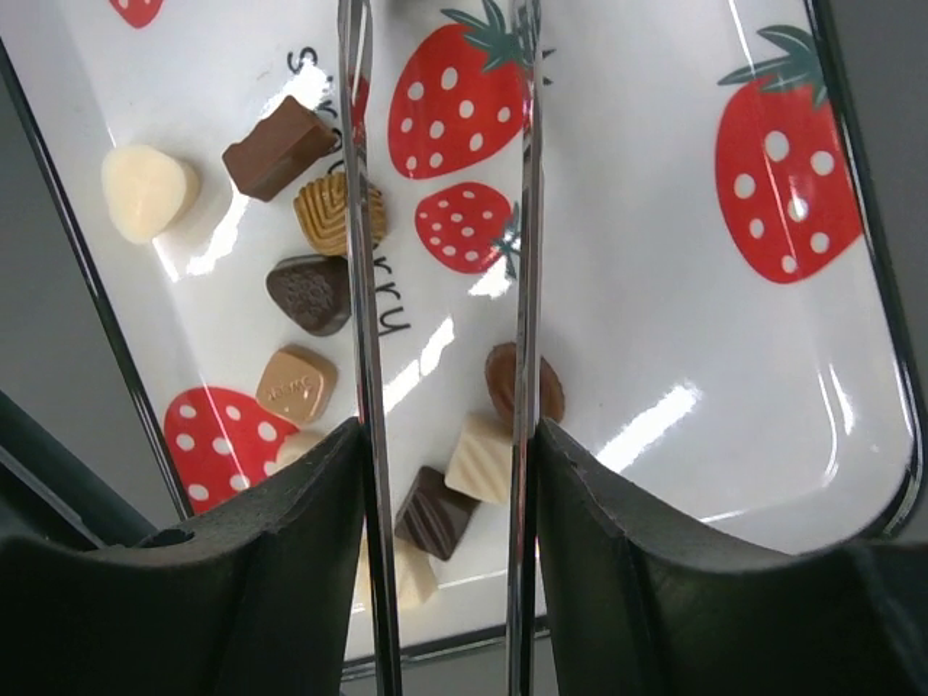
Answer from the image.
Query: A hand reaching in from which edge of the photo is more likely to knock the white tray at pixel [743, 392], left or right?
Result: right
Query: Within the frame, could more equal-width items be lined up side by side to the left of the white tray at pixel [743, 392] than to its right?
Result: yes
